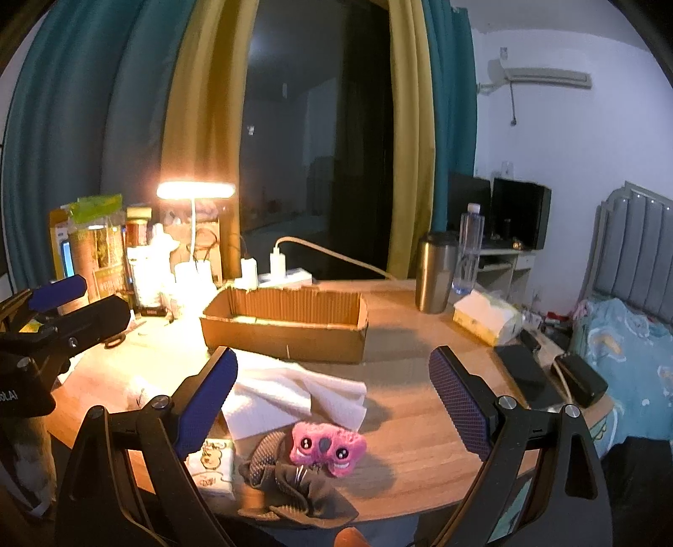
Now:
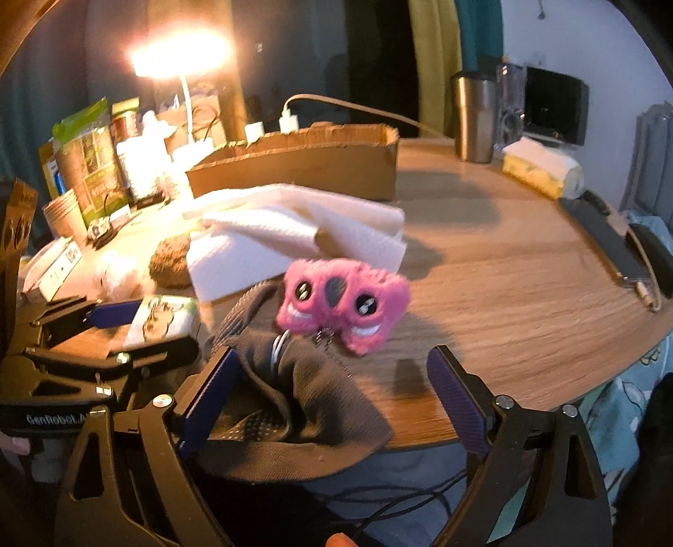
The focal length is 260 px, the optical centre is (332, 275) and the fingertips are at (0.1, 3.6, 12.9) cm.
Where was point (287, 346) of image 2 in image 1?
[304, 474]
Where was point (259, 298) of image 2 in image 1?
[279, 445]
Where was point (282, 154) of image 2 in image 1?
[283, 328]
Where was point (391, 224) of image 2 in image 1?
[357, 395]
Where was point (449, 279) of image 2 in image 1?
[392, 430]
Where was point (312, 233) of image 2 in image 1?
[309, 405]
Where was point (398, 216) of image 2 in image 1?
[362, 389]
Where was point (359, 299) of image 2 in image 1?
[338, 450]
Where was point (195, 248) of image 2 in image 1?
[228, 402]
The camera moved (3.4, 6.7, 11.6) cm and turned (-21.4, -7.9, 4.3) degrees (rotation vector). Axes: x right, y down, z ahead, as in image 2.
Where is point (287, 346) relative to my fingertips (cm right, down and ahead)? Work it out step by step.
In image 1: (304, 474)
Lens distortion: noticeable, but triangulation still works here
Without the rotation = (304, 474) rotated by (21.4, 7.9, -4.3) degrees = (351, 349)
Disparity in x = 351 - 287 = 64 px
Pixels from centre = 351 - 332 = 19 px
Depth = (focal length * move right - pixels from centre * move ahead) / disparity = (260 * 3.4 - 19 * 11.6) / 64 = (884 - 220.4) / 64 = 663.6 / 64 = 10.4 cm
Right of the camera ~ -1.9 cm
Down from the camera ~ 3.0 cm
Offset = (right, down, depth) - fingertips = (-1.9, 3.0, 10.4) - (0.1, 3.6, 12.9) = (-2.0, -0.6, -2.5) cm
Between the fingers? maybe
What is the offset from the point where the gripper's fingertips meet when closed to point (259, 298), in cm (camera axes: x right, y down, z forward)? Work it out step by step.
In image 1: (279, 445)
Lens distortion: too large to triangulate
Depth by eye ~ 15.2 cm
Right of the camera = (x - centre x) * depth / focal length = (259 - 332) * 15.2 / 260 = -4.3 cm
Down from the camera = (y - centre y) * depth / focal length = (298 - 275) * 15.2 / 260 = 1.3 cm
Offset = (right, down, depth) - fingertips = (-4.3, 1.3, 15.2) - (0.1, 3.6, 12.9) = (-4.4, -2.3, 2.3) cm
Between the fingers? no
